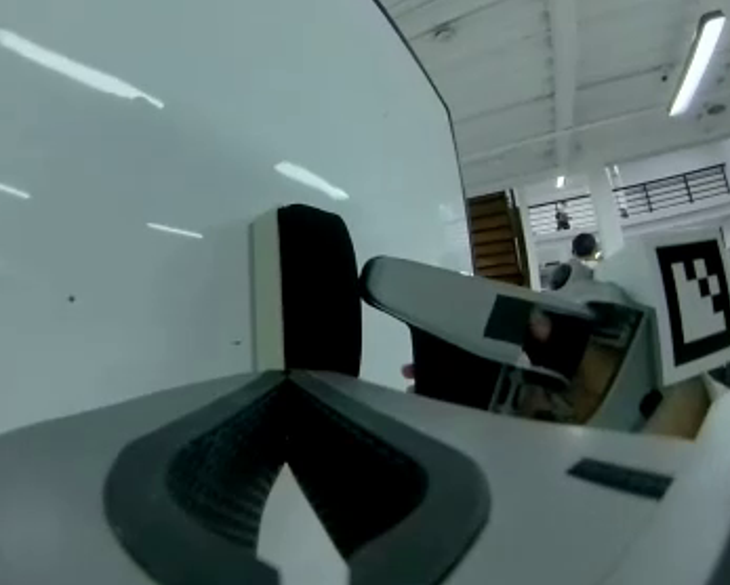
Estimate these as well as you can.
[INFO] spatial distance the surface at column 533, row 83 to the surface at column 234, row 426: 3445 mm
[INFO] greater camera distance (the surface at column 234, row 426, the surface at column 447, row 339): The surface at column 447, row 339
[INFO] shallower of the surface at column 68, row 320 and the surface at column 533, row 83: The surface at column 68, row 320
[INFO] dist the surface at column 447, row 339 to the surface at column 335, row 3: 410 mm
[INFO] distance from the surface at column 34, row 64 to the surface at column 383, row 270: 171 mm
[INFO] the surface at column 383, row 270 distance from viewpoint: 144 mm
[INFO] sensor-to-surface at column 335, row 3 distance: 295 mm
